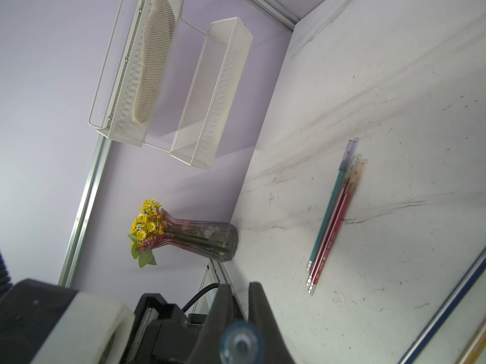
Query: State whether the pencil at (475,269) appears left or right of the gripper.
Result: right
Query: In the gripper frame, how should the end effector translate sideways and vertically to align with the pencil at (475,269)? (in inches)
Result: 7.8 in to the right; 2.1 in down
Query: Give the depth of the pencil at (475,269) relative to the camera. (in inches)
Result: ~6.8 in
